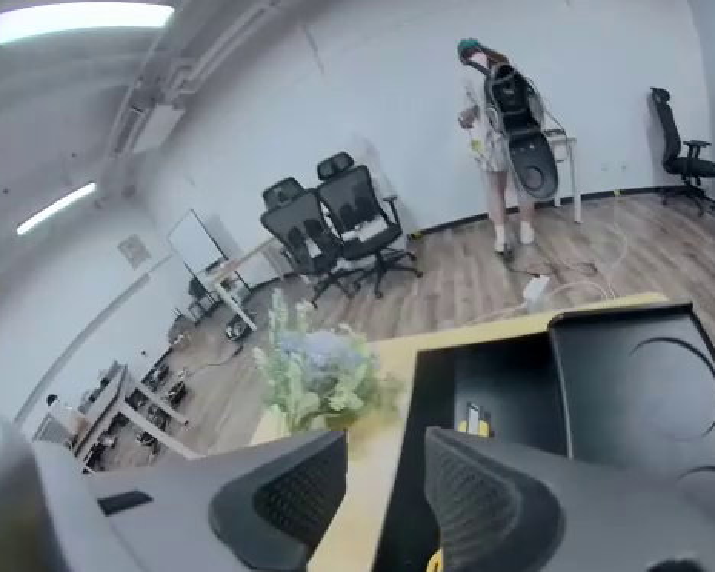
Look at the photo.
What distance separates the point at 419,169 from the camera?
About 212.5 cm from the camera.

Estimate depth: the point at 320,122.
Estimated at 213.7 cm.

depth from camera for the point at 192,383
Roughly 212.0 cm from the viewpoint.

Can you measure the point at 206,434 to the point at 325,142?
It comes to 276.6 cm.

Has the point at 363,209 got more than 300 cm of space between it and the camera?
no

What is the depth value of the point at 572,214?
Roughly 158.2 cm.

